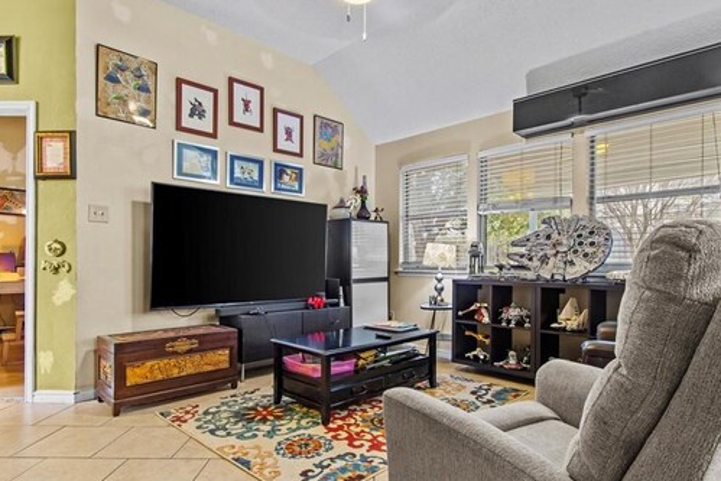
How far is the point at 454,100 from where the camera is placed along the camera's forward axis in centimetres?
446

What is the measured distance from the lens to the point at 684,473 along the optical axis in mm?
710

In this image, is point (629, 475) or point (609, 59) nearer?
point (629, 475)

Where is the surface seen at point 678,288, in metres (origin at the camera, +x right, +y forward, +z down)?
(0.53, 0.75, 0.08)

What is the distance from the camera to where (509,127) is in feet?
14.0

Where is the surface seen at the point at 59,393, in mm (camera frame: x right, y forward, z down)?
(-2068, 3079, 1056)

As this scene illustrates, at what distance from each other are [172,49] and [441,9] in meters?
2.21

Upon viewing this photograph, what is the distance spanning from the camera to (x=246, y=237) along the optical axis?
3850mm

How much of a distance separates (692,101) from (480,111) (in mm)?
1714

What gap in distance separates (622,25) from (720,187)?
133 cm

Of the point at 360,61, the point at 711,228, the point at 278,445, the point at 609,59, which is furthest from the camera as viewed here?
the point at 360,61

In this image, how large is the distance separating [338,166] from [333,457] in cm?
334

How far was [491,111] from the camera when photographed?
4367 mm

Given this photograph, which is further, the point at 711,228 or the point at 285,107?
the point at 285,107

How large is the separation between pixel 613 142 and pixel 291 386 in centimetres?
316

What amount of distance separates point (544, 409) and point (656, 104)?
9.03 ft

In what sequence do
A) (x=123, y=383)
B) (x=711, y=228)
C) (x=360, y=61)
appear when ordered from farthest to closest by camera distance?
1. (x=360, y=61)
2. (x=123, y=383)
3. (x=711, y=228)

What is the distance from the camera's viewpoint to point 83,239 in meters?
3.18

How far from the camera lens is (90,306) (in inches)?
125

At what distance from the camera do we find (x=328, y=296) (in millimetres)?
4616

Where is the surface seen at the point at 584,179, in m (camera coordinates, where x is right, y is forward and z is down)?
(1.89, 3.82, -0.51)

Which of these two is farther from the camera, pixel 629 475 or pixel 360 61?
pixel 360 61

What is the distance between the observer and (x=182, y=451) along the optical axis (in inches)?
91.5
